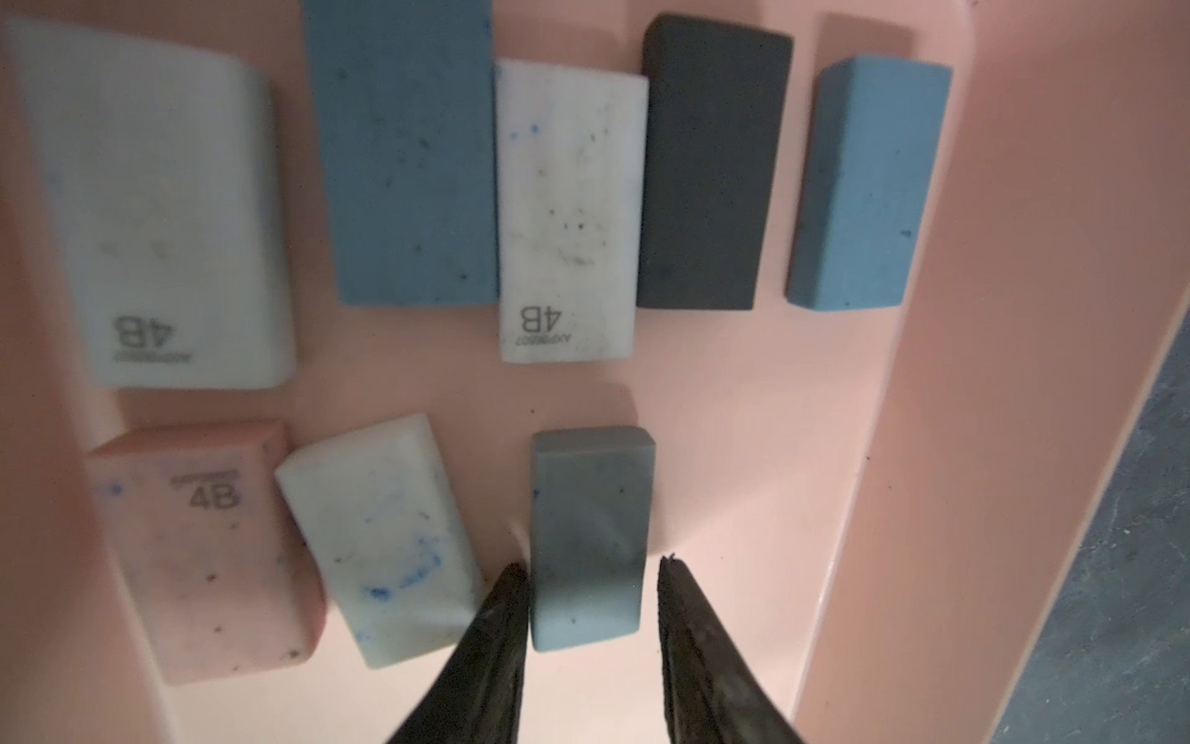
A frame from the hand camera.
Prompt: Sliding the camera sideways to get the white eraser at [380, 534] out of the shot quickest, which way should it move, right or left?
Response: Right

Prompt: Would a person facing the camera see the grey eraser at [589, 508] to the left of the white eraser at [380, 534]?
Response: Yes

